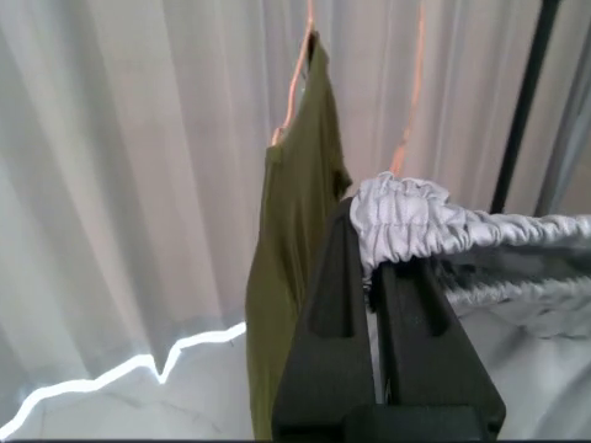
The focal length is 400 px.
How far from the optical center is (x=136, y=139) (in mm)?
945

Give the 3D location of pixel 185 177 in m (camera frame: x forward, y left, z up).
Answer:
(1.030, 0.275, 0.109)

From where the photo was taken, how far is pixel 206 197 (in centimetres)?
107.8

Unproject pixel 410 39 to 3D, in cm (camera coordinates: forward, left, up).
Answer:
(108.8, -32.1, 50.5)

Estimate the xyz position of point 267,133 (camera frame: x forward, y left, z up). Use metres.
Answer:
(1.041, 0.069, 0.226)

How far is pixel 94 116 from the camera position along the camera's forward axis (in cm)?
88.9

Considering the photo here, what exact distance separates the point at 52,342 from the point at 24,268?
252 millimetres

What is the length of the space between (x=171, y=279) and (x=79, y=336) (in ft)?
0.95

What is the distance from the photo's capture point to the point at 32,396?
117.0 cm

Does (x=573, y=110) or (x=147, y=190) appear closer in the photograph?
(x=147, y=190)

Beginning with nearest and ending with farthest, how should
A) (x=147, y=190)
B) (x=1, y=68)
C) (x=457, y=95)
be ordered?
(x=1, y=68)
(x=147, y=190)
(x=457, y=95)

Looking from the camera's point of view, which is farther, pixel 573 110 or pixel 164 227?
pixel 573 110

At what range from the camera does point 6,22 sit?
29.78 inches

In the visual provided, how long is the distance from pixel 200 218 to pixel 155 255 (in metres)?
0.16

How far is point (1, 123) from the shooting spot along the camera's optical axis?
84.0 centimetres

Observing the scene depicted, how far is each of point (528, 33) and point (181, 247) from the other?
1.27 meters

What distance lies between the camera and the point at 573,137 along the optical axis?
1357mm

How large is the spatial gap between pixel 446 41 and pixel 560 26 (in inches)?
18.31

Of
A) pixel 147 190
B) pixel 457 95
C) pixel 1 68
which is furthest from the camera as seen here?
pixel 457 95

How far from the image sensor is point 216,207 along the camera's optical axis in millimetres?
1103

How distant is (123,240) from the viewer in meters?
1.05

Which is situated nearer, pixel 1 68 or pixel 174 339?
pixel 1 68

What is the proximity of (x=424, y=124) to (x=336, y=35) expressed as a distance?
16.89 inches
